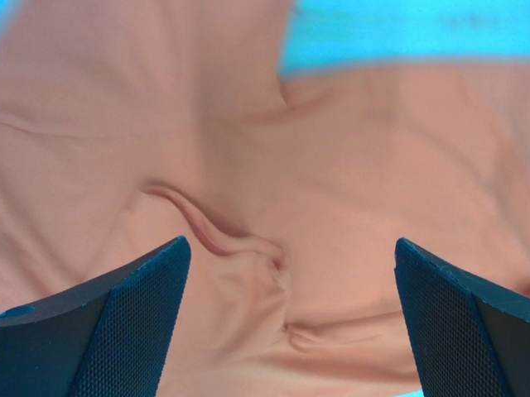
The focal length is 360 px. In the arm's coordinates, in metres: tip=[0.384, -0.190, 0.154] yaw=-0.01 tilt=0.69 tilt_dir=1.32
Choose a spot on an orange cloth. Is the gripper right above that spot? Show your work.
Orange cloth: at (292, 208)
Where the gripper would land: (259, 186)
Offset right in the picture ≈ 0.027 m
Offset up in the picture ≈ -0.019 m
Picture right, in the arm's axes = (cos(yaw), sin(yaw)) = (cos(-0.01), sin(-0.01)) = (1.000, -0.010)
Picture up, in the arm's axes = (-sin(yaw), cos(yaw)) = (0.010, 1.000)
Move = offset right × picture right + offset up × picture up = 0.027 × (1.000, -0.010) + (-0.019) × (0.010, 1.000) = (0.027, -0.019) m
Goal = tip + move = (0.384, -0.190) + (0.027, -0.019) = (0.411, -0.209) m
Length of the move = √(0.027² + (-0.019)²) = 0.033 m
Lined up (within 0.02 m)? 0.033 ≥ 0.02, so no
